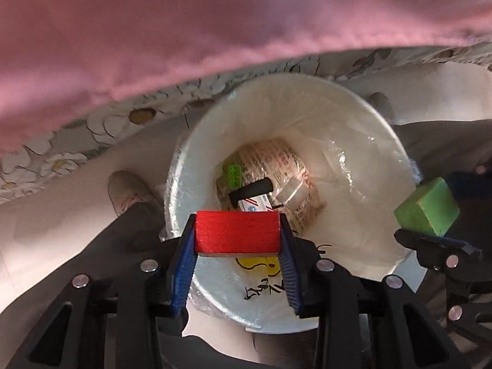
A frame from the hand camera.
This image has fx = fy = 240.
Answer farther or closer: relative to the camera, which way must the red block at x=220, y=233 move to reach the round white plastic-lined bin at x=357, y=163? farther
Is the red block at x=220, y=233 too wide for fingers limited to a 1 cm opening? yep
Taking the red block at x=220, y=233 as the fixed target, in which direction, right or left, must the round white plastic-lined bin at x=357, y=163 travel within the frame? left
Considering only the vertical axis of the image, is the round white plastic-lined bin at x=357, y=163 down or up from the red block at x=220, y=233? up
